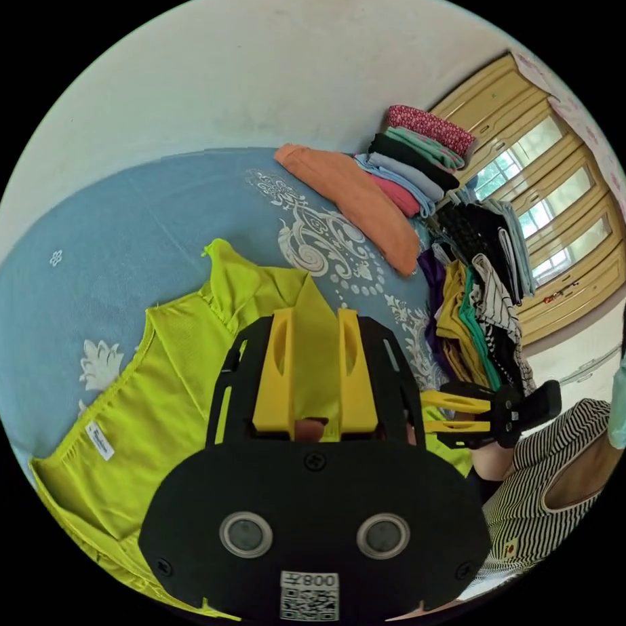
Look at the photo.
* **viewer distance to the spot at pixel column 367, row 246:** 45 centimeters.
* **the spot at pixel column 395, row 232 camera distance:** 44 centimeters.
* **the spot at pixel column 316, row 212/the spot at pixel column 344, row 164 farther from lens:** The spot at pixel column 344, row 164.
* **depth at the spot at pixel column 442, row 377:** 40 centimeters.
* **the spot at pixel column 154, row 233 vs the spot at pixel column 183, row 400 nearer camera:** The spot at pixel column 183, row 400.
